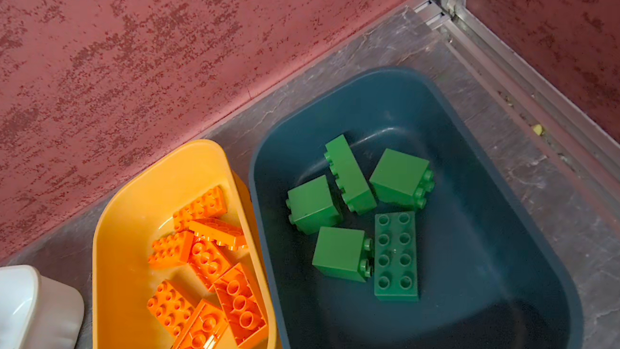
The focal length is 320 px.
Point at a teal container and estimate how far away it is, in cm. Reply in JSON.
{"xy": [551, 292], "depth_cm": 17.5}
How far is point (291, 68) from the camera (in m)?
0.44
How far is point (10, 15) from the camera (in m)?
0.30
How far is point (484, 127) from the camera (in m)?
0.28
